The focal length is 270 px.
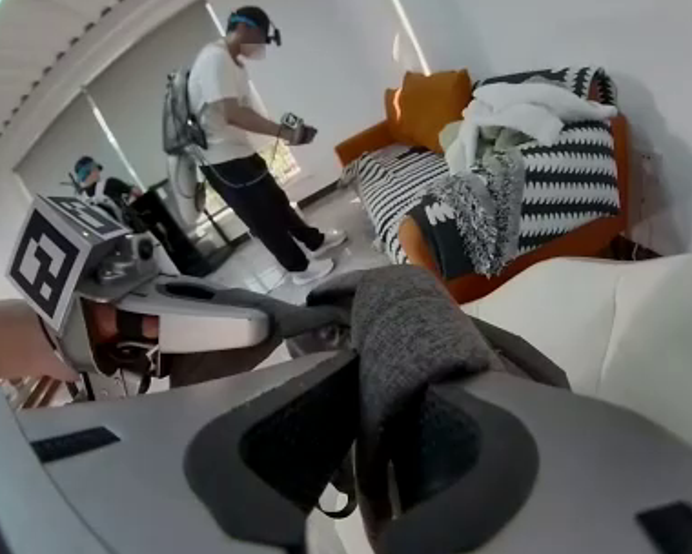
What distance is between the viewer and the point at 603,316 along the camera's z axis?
0.993 feet

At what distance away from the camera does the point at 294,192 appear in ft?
9.240

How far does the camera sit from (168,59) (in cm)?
199.2

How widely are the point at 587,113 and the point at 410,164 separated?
924 mm

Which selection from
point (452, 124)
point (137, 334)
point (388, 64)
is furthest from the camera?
point (388, 64)

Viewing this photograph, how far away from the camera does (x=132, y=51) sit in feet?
6.155

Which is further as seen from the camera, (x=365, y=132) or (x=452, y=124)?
(x=365, y=132)

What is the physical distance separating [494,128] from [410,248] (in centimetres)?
37.3

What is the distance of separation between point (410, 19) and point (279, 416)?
1.667 metres

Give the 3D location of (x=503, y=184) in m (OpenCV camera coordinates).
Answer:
(0.298, -0.164, 0.446)

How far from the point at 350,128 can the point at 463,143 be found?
2121mm

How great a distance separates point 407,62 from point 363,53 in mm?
844

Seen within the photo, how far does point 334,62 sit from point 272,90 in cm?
66.2

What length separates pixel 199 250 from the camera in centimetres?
262.7

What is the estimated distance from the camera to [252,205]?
1384mm

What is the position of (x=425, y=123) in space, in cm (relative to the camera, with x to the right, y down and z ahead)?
(37.6, -72.1, 112.7)

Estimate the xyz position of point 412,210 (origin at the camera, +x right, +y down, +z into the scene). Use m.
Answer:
(0.137, -0.134, 0.540)

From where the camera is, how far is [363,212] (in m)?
2.045

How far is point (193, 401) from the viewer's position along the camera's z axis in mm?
84

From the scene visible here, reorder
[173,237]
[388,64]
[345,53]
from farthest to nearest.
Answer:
[173,237], [345,53], [388,64]

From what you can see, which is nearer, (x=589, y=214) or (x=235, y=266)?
(x=589, y=214)

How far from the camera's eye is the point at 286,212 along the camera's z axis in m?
1.525
